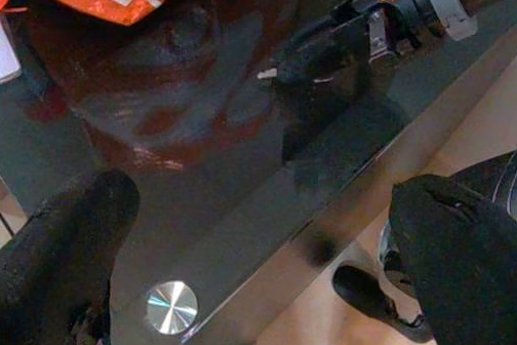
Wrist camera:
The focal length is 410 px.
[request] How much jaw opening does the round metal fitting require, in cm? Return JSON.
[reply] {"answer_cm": 2.7}
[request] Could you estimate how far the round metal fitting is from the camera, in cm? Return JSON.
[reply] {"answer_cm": 21.5}
